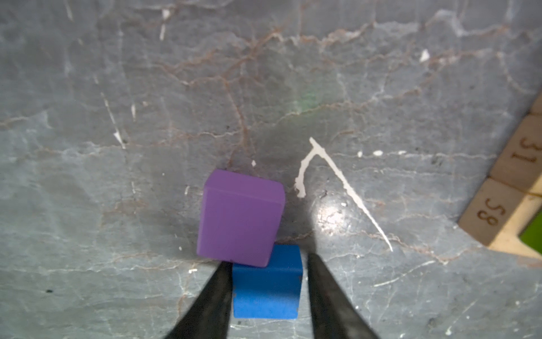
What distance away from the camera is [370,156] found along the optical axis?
0.256 ft

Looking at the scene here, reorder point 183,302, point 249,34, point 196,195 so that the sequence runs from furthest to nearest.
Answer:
point 183,302, point 196,195, point 249,34

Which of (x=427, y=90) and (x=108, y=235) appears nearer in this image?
(x=427, y=90)

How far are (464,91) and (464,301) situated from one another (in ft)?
0.370

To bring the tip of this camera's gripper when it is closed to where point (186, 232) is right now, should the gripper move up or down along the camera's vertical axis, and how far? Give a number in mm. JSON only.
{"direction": "up", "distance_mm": 19}

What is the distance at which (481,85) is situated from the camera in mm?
69

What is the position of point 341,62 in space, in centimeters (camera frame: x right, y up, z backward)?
(2.5, 3.2, -6.6)

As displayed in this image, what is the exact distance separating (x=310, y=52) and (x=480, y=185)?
9.2cm

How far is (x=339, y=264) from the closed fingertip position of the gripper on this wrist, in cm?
3.6

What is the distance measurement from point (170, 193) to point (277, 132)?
0.052m

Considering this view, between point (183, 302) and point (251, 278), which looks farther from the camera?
point (183, 302)

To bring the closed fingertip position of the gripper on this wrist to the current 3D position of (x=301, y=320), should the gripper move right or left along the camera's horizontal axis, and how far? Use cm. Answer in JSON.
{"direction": "right", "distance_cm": 1.9}

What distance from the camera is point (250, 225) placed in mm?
71

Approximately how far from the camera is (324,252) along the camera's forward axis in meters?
0.095

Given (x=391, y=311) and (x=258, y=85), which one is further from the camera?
(x=391, y=311)

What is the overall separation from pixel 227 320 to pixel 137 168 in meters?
0.071

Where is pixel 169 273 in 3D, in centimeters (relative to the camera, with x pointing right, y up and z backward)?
(-5.3, -5.5, -9.9)

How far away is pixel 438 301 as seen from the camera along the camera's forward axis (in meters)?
0.108

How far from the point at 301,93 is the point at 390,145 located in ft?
0.135

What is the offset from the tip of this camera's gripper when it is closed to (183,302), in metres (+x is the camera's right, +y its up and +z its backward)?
(-0.048, -0.023, -0.012)

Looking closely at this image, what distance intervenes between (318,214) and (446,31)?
77 millimetres

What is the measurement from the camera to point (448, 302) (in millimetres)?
108

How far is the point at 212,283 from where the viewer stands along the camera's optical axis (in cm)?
7.7

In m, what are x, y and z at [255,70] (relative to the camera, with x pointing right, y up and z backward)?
(-0.005, 0.030, -0.067)

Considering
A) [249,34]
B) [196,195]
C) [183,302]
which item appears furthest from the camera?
[183,302]

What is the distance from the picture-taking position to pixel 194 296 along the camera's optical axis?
0.105 metres

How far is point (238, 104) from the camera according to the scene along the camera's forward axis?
0.232 feet
